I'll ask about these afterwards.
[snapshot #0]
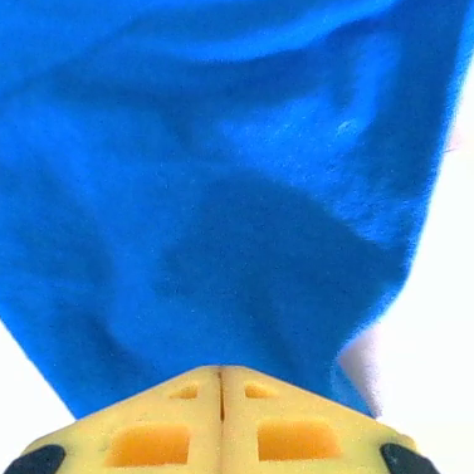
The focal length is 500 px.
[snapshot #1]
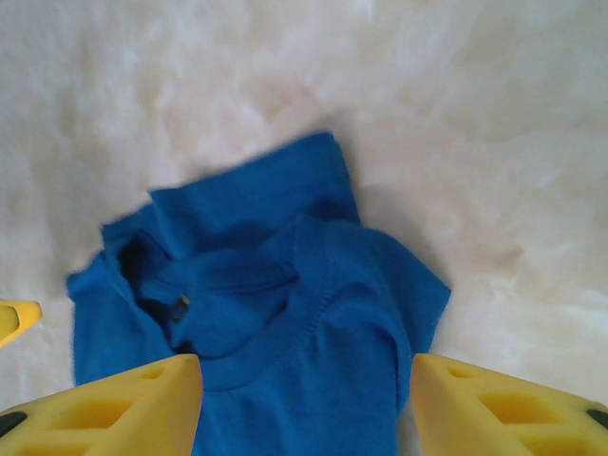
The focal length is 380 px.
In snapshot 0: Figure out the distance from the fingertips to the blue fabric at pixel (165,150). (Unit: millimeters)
Something like 81 mm.
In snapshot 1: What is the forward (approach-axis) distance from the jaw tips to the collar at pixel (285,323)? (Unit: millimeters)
Estimated 65 mm.
